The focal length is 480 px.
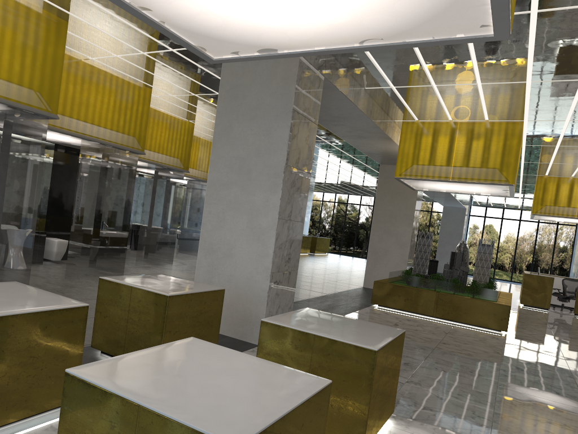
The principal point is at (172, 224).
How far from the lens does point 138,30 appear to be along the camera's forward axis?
33.2 feet

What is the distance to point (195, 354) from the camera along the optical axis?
387cm

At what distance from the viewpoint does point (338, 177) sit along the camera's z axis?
1289 inches

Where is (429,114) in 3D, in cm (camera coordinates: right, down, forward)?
(734, -312, 1369)

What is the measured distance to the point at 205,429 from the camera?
254 centimetres

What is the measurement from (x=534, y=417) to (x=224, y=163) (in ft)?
20.7

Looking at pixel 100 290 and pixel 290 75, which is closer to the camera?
pixel 100 290

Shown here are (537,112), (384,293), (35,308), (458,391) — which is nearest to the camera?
(35,308)

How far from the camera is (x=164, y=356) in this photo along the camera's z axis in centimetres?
370

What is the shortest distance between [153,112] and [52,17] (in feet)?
26.5

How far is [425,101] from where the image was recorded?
12.5 meters

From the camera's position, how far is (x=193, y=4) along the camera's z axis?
4371 mm

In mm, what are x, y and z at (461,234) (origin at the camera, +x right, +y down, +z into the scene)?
(22980, 784, 38245)

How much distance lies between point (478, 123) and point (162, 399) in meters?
14.6

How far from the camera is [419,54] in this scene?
9.54 m

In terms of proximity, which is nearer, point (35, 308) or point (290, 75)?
point (35, 308)

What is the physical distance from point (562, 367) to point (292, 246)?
667 centimetres

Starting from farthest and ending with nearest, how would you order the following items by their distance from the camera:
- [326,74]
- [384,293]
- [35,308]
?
1. [384,293]
2. [326,74]
3. [35,308]

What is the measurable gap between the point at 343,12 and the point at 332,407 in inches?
152

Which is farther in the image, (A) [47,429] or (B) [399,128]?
(B) [399,128]

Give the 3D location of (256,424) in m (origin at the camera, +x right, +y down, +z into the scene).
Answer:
(0.47, 1.11, 2.69)

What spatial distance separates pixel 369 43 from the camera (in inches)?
186

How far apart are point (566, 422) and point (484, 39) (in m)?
5.88
